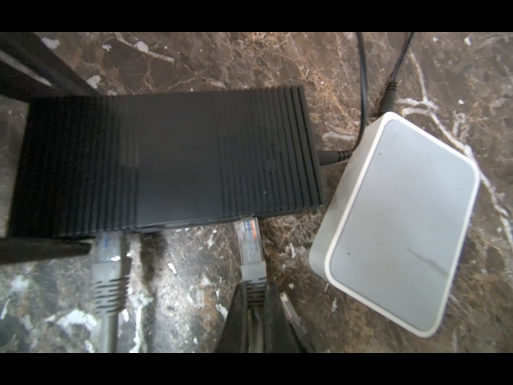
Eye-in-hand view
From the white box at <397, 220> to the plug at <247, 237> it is 0.084 meters.
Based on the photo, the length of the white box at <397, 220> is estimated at 0.104 meters.
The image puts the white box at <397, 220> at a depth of 0.101 meters.
